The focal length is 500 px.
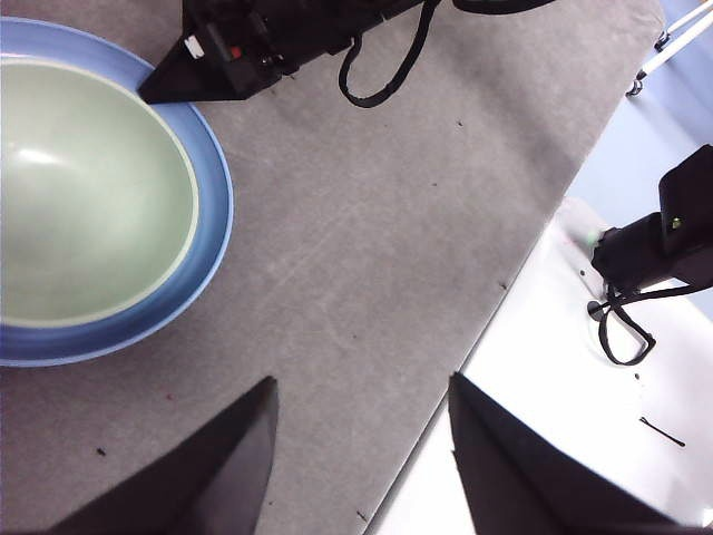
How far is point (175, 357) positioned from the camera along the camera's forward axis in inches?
12.07

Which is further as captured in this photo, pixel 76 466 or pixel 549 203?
pixel 549 203

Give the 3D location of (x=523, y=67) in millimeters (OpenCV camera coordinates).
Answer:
(174, -221, 560)

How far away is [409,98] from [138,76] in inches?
9.69

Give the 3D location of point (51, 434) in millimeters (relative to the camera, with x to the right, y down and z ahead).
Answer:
(-165, 87, 267)

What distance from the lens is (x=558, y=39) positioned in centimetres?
60.9

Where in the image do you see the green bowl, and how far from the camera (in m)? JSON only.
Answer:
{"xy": [89, 190], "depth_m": 0.304}

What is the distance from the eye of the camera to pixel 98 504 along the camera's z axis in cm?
7.3

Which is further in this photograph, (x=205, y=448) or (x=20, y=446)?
(x=20, y=446)

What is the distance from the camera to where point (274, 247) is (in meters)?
0.358

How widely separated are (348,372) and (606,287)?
0.287 metres

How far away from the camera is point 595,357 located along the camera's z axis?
457 mm

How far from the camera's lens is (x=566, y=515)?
0.068m

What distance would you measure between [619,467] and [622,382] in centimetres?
7.5

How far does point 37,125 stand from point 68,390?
0.492 feet

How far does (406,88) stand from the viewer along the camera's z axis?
0.468m

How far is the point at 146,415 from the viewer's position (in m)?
0.289

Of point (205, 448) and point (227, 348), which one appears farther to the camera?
point (227, 348)
